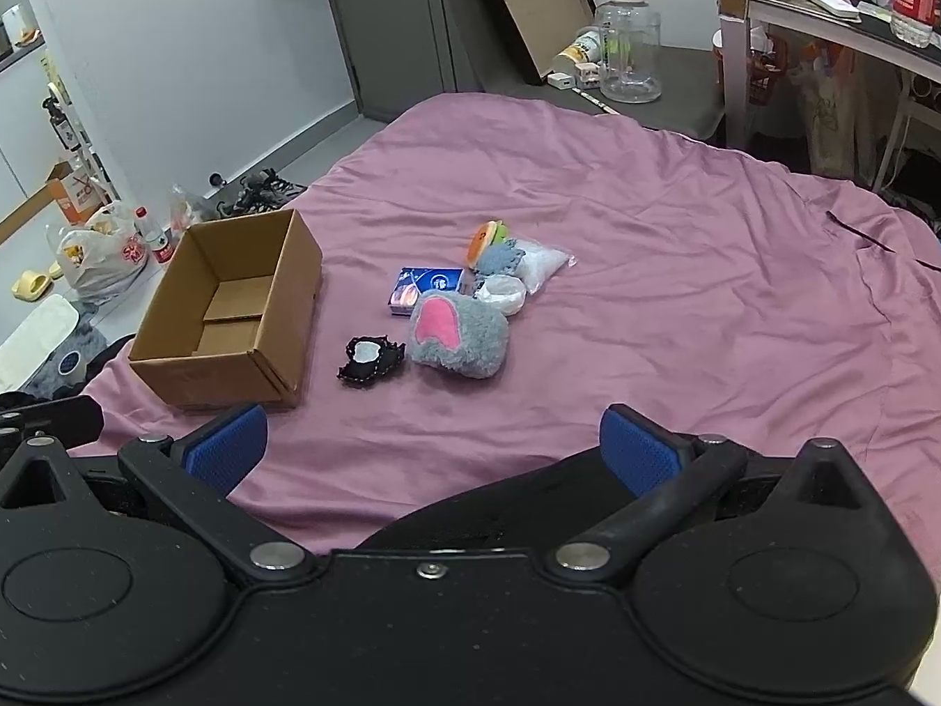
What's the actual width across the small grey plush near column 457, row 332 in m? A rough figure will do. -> 0.08 metres.
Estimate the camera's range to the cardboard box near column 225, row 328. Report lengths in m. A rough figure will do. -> 0.55 metres.
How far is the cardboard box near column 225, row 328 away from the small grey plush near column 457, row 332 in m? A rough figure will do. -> 0.29 metres.
